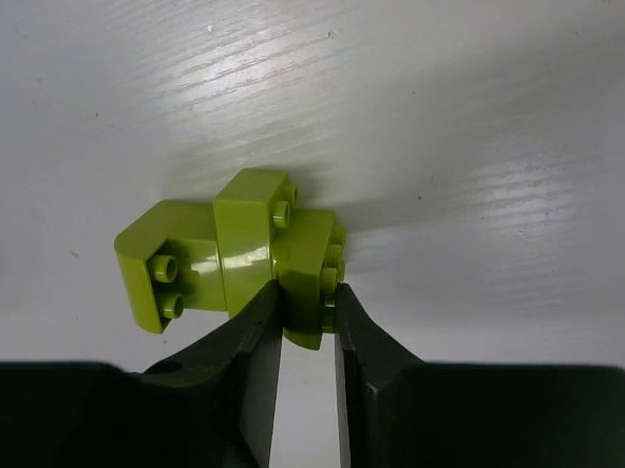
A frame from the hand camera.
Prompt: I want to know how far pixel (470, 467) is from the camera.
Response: 29mm

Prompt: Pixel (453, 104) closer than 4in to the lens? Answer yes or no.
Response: no

